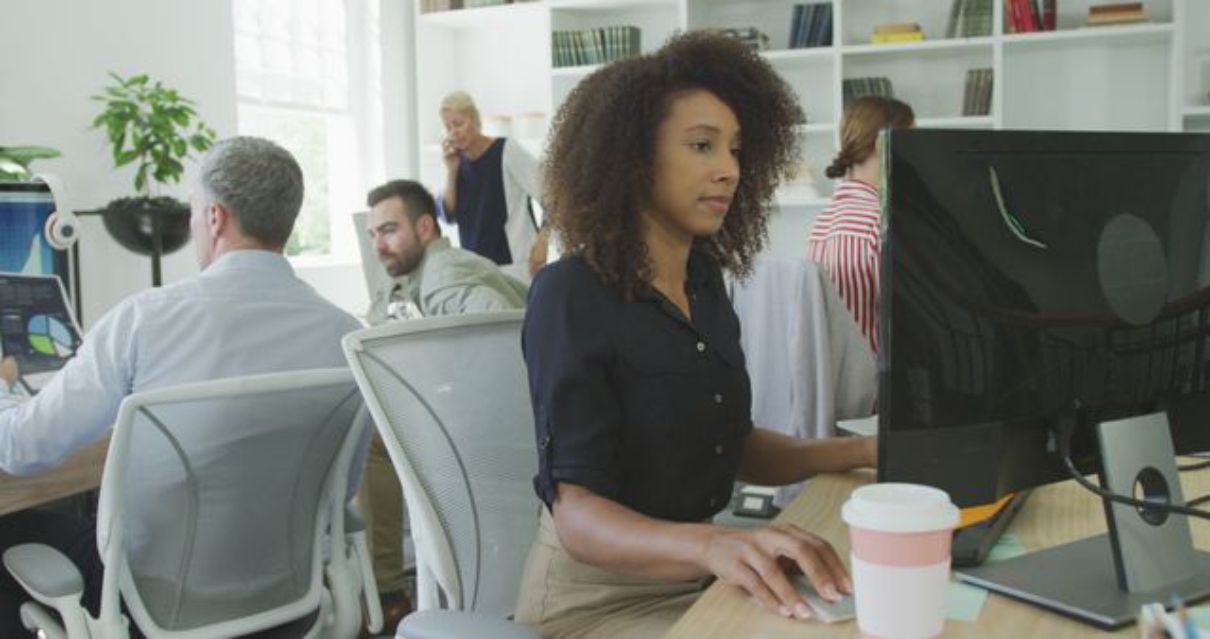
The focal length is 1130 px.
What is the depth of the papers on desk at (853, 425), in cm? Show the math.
Opposite edges: (835, 428), (878, 422)
Physical span ≈ 6.1 cm
Apparent span = √((878 − 835)² + (428 − 422)²) = 43 px
Depth = focal length × physical span / apparent span = 1130 × 6.1 / 43 = 160.3 cm
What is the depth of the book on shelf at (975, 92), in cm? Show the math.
Opposite edges: (979, 68), (975, 116)
Physical span ≈ 21.4 cm
Apparent span = √((979 − 975)² + (116 − 68)²) = 48 px
Depth = focal length × physical span / apparent span = 1130 × 21.4 / 48 = 503.8 cm
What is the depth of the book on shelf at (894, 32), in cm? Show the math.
Opposite edges: (871, 35), (923, 31)
Physical span ≈ 23.0 cm
Apparent span = √((923 − 871)² + (35 − 31)²) = 52 px
Depth = focal length × physical span / apparent span = 1130 × 23.0 / 52 = 499.8 cm
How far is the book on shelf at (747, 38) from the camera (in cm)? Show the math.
Opposite edges: (724, 27), (767, 49)
Physical span ≈ 22.2 cm
Apparent span = √((767 − 724)² + (49 − 27)²) = 48 px
Depth = focal length × physical span / apparent span = 1130 × 22.2 / 48 = 522.6 cm
